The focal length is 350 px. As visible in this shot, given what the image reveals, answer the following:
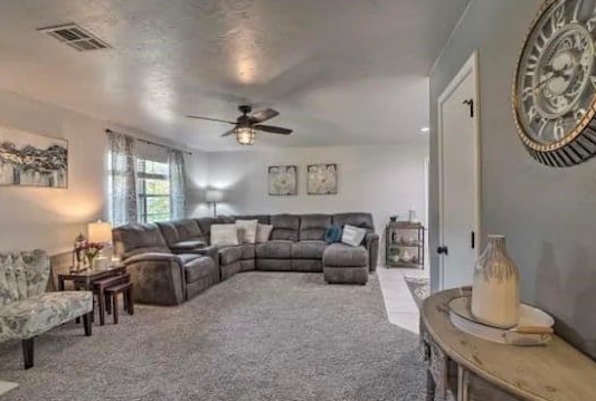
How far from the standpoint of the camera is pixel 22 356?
9.65ft

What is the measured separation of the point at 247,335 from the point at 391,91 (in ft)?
9.19

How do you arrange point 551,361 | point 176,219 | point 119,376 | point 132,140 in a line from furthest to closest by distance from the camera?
point 176,219 → point 132,140 → point 119,376 → point 551,361

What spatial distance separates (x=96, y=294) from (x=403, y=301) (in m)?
3.53

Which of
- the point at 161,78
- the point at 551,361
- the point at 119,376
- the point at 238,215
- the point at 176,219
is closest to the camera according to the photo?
the point at 551,361

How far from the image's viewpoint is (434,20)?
7.06ft

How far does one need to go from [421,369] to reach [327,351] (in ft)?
2.49

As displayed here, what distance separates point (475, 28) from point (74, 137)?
176 inches

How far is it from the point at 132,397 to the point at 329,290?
10.2 ft

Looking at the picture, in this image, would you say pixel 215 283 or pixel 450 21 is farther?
pixel 215 283

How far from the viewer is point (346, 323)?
3610 mm

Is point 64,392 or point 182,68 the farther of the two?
point 182,68

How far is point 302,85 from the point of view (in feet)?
11.0

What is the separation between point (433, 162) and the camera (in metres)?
3.04

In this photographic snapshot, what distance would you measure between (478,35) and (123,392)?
3.03 metres

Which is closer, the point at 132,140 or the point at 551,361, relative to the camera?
the point at 551,361

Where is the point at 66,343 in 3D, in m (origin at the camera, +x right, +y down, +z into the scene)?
(-2.09, 1.30, 3.21)

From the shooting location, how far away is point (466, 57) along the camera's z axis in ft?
6.69

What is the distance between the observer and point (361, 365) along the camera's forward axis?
8.65ft

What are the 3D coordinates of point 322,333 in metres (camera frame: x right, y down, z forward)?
(0.24, 1.28, 3.34)

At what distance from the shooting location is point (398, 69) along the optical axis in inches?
117

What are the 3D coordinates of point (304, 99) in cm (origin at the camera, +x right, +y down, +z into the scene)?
(8, -109, 386)

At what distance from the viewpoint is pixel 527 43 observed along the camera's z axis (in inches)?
49.6
